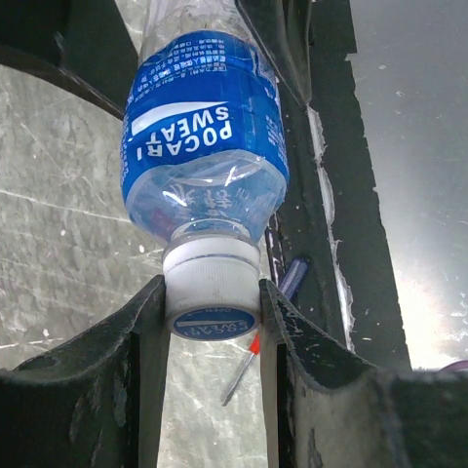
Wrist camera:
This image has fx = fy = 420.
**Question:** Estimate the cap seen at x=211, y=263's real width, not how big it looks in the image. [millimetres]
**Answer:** 27 millimetres

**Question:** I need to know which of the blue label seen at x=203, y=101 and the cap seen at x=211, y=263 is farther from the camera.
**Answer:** the blue label

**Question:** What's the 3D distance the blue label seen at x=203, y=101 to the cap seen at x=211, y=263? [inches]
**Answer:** 2.3 inches

